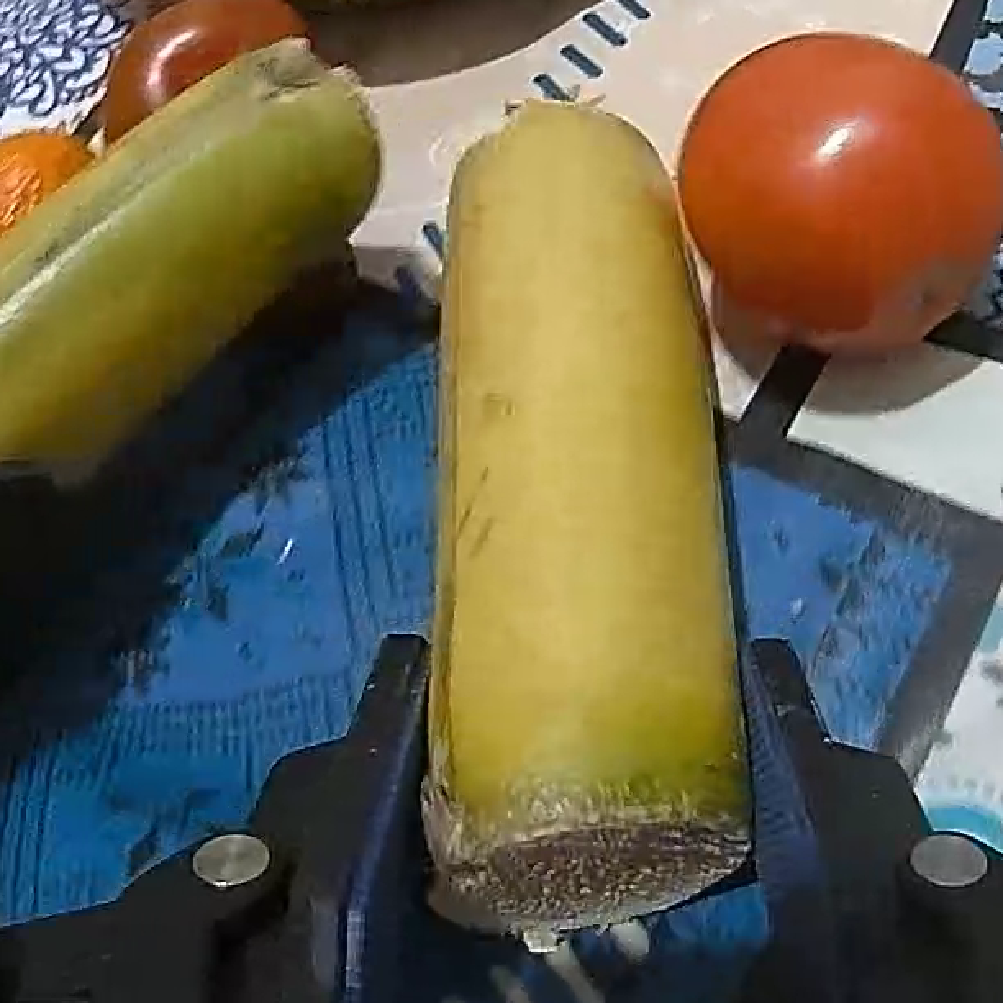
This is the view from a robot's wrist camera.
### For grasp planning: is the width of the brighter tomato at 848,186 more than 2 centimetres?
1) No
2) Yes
2

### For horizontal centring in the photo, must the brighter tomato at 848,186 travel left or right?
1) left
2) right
1

